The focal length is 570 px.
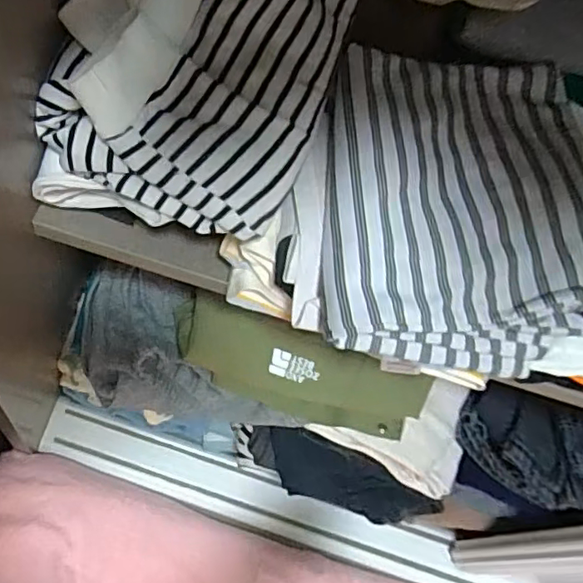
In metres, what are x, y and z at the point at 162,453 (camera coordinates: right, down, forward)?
(-0.183, 0.216, 0.760)

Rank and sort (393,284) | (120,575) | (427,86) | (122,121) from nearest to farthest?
(122,121) < (393,284) < (427,86) < (120,575)

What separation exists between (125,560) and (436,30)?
2.106ft

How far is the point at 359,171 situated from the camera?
40.3 cm

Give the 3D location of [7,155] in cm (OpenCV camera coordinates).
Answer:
(-20.2, -9.6, 36.1)

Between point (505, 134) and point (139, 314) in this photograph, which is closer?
point (505, 134)

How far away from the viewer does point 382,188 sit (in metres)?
0.402

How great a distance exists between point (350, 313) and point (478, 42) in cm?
23.8

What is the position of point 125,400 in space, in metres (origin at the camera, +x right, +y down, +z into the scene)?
(-0.188, 0.118, 0.605)

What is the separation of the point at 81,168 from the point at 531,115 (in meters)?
0.327

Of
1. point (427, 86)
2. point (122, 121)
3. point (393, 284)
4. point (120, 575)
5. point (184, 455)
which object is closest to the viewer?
point (122, 121)

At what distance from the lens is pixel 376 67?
41.7 cm

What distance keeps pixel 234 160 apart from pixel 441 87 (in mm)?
175

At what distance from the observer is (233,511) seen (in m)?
0.752

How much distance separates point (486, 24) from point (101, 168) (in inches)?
12.04

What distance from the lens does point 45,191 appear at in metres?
0.386

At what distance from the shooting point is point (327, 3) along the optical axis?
404mm

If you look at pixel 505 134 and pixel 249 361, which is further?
pixel 249 361

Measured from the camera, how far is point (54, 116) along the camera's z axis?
349 millimetres

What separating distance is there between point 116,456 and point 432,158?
560mm

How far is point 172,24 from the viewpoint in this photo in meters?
0.356

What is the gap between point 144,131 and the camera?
1.121ft

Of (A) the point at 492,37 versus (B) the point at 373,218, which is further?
(A) the point at 492,37
